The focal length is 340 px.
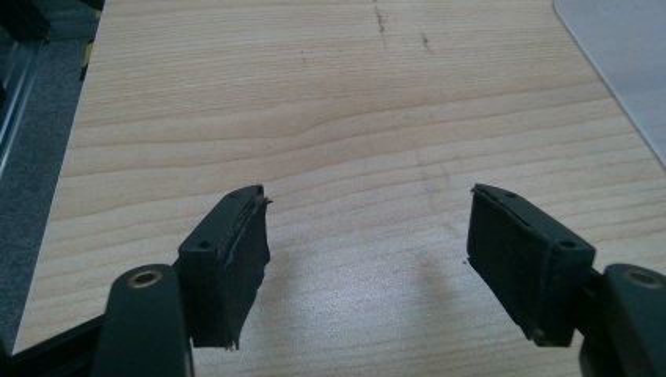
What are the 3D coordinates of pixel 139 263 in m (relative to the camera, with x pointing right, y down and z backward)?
(-0.071, 0.027, -0.123)

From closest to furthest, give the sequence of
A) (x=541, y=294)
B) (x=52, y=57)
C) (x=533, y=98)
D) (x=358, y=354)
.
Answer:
(x=541, y=294) < (x=358, y=354) < (x=533, y=98) < (x=52, y=57)

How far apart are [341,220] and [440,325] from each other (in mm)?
50

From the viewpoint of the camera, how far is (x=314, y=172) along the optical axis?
14.1cm

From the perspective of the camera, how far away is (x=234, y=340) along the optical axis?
0.073 metres

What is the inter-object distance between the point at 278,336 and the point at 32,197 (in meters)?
1.006

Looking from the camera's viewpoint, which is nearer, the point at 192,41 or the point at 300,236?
the point at 300,236

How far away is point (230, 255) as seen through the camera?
0.237 feet

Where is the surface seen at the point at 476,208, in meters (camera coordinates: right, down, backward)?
(0.038, 0.005, -0.091)

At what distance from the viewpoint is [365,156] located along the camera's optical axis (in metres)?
0.145

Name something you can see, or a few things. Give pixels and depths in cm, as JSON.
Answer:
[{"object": "wooden table", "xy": [314, 95], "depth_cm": 16.1}]

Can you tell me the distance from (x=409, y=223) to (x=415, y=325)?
37mm

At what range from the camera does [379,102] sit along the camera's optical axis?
15.8 cm

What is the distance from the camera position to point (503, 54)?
0.173m

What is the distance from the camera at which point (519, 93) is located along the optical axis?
161mm

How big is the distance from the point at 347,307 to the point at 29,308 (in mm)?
108

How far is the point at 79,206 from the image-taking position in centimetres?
13.4

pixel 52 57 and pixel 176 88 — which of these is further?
pixel 52 57
